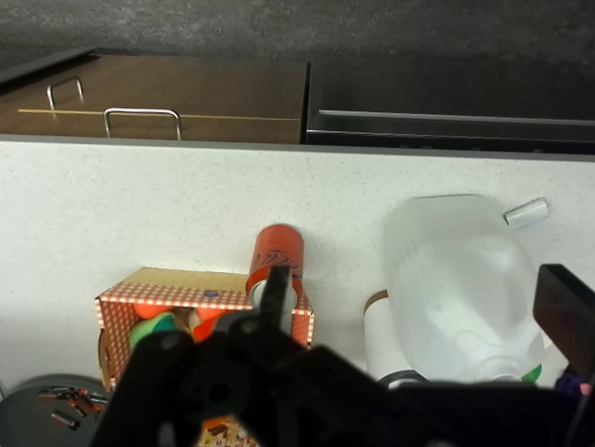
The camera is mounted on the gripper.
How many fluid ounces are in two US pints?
32 fluid ounces
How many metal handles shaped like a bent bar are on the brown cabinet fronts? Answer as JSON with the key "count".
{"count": 2}
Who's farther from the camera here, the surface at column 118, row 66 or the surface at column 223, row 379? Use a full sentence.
Of the two, the surface at column 118, row 66 and the surface at column 223, row 379, the farther is the surface at column 118, row 66.
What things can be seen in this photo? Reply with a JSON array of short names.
["counter", "cabinet with metal handles", "red can", "checkered box with colorful items inside", "translucent jug", "white cylindrical container", "small light-colored cylinder", "dark round container with small items", "black gripper"]
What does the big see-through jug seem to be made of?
Translucent plastic
